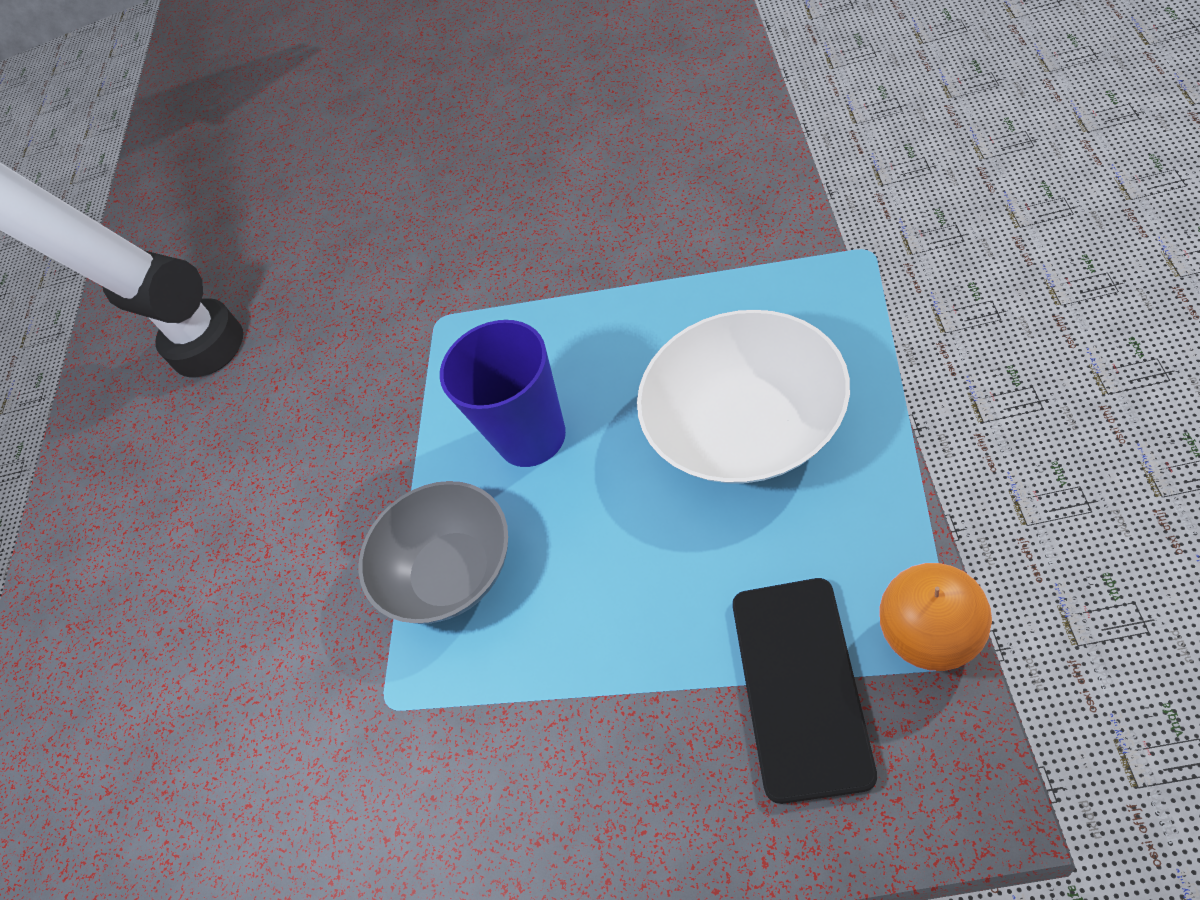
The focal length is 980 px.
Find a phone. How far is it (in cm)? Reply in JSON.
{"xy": [802, 693], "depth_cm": 62.3}
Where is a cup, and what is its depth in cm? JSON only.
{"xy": [498, 377], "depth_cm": 77.7}
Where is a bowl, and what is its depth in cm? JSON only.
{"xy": [434, 552], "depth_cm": 75.4}
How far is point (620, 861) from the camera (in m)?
0.602
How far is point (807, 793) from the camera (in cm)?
58.9
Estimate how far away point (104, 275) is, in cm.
81.7
